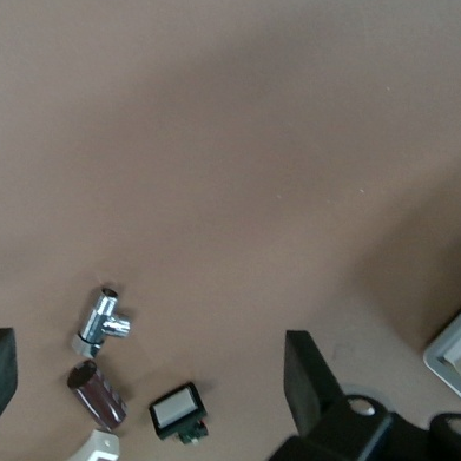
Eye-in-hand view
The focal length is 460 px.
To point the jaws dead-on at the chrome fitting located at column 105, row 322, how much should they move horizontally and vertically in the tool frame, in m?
0.05 m to the left, then 0.08 m down
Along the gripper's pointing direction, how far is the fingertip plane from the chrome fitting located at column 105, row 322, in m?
0.22 m
